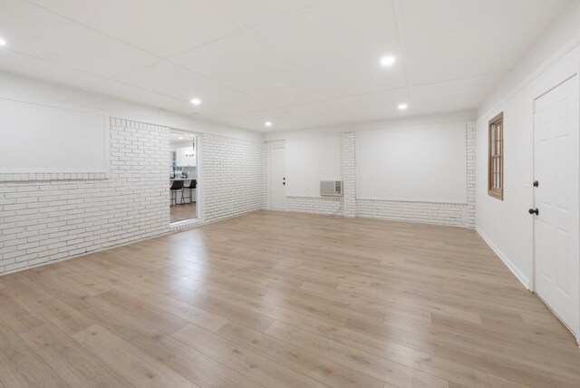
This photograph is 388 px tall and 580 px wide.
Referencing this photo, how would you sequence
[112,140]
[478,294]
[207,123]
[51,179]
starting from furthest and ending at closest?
1. [207,123]
2. [112,140]
3. [51,179]
4. [478,294]

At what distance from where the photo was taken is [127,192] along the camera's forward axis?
474 cm

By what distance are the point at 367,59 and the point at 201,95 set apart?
2797mm

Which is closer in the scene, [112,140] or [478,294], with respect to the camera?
[478,294]

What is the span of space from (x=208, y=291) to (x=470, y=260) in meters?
3.54

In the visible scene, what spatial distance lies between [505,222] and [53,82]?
6.70 meters

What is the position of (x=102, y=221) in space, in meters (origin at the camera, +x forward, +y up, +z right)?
(4.38, -0.47, -3.17)

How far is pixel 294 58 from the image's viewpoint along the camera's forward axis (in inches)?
120

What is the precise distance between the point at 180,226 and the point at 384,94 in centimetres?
504

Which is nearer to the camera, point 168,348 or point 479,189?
point 168,348

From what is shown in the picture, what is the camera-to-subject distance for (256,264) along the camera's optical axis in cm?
363

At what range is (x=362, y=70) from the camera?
3.43 m

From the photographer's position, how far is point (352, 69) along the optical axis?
11.1ft

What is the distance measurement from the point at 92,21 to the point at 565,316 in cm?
473

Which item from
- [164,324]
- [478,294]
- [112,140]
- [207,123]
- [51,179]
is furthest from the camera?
[207,123]

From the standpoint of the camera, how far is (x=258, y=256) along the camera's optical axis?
13.1 ft

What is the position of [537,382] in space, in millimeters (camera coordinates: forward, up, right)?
(1547, -1123, 1481)

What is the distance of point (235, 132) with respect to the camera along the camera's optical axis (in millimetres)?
7500

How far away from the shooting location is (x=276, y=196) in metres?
8.77

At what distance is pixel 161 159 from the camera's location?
17.4 feet

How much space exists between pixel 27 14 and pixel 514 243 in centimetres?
554

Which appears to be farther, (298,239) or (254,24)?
(298,239)

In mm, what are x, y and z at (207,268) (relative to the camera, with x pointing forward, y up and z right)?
(3480, -1005, -1115)
